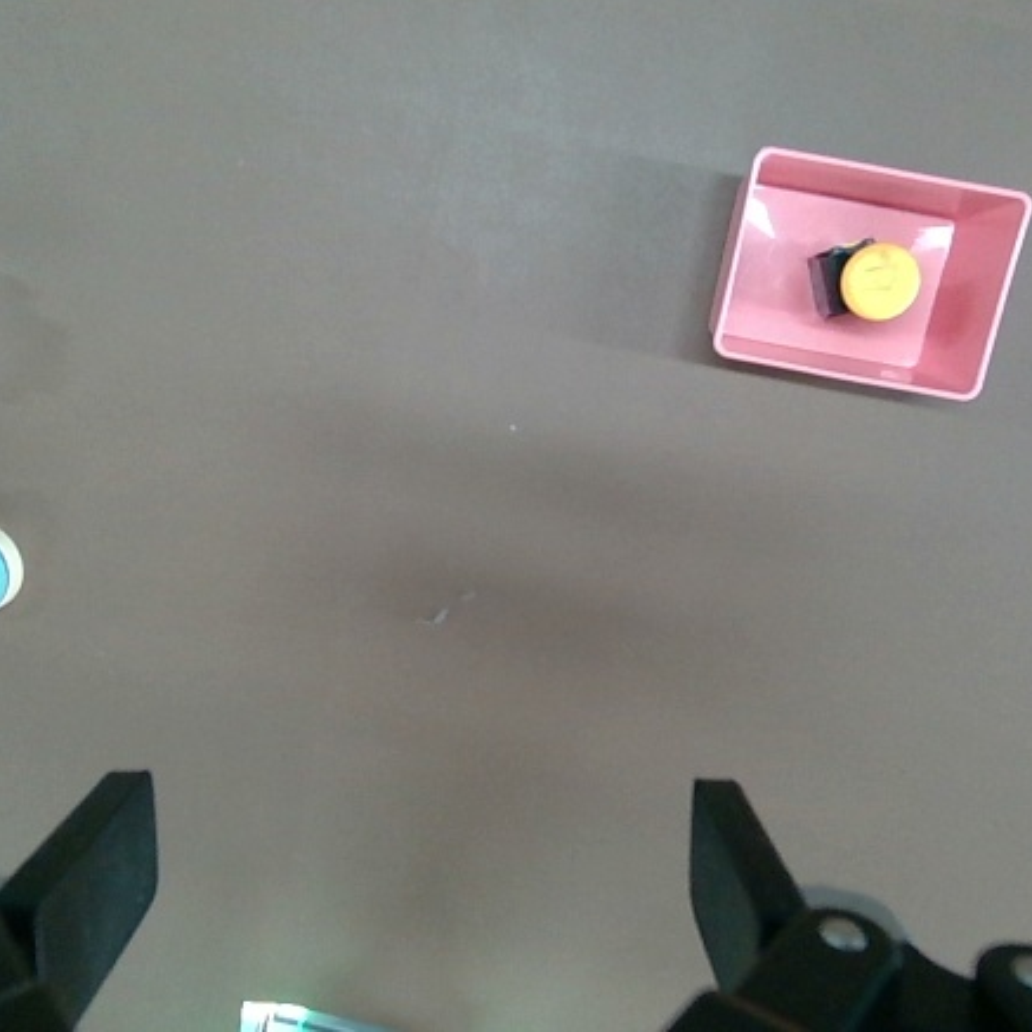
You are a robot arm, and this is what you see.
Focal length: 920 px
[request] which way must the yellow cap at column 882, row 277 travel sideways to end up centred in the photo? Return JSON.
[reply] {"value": "left"}
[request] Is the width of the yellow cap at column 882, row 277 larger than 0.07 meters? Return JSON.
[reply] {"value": false}
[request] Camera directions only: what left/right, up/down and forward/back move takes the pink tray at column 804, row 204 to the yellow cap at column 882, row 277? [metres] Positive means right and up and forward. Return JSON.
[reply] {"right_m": 0.016, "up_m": -0.058, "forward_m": -0.071}
